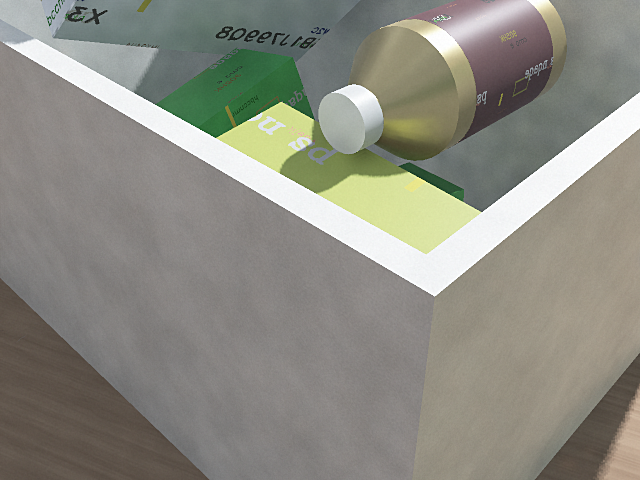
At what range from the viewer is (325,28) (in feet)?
1.728

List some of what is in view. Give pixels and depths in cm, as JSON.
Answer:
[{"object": "bottle", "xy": [445, 76], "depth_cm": 33.7}]

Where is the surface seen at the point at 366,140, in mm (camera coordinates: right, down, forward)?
(21, -46, 333)

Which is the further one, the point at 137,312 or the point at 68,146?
the point at 137,312

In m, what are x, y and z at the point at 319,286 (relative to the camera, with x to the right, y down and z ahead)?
(0.000, 0.014, 0.224)

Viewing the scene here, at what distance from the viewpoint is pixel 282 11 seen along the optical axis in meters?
0.484

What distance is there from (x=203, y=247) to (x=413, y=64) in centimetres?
13.9

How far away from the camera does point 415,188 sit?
0.328 meters

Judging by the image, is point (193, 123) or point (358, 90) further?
point (193, 123)

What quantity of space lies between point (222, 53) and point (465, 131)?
0.218 metres

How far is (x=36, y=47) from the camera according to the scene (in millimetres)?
310

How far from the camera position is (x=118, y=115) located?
0.877 ft

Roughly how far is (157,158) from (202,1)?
8.46 inches

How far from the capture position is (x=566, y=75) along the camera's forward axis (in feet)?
1.484

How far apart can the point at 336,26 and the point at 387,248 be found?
0.410 metres

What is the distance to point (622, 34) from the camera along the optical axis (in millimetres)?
415

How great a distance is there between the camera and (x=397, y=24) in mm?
352

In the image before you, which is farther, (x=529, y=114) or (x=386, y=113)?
(x=529, y=114)
